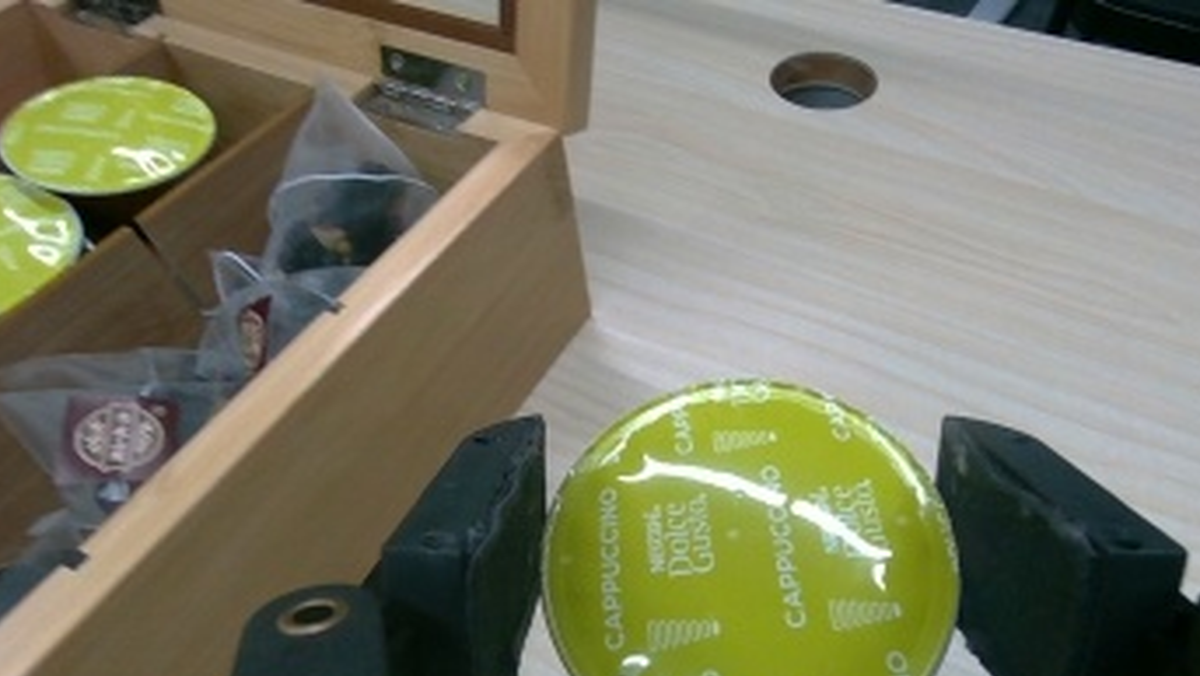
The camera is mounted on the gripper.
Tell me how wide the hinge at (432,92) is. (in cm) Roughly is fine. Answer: That'd be about 2 centimeters.
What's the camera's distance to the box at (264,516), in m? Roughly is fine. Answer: Approximately 0.16 meters.
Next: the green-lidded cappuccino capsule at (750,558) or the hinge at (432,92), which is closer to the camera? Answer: The nearer one is the green-lidded cappuccino capsule.
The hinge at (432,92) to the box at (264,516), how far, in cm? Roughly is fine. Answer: Close to 13 centimeters.
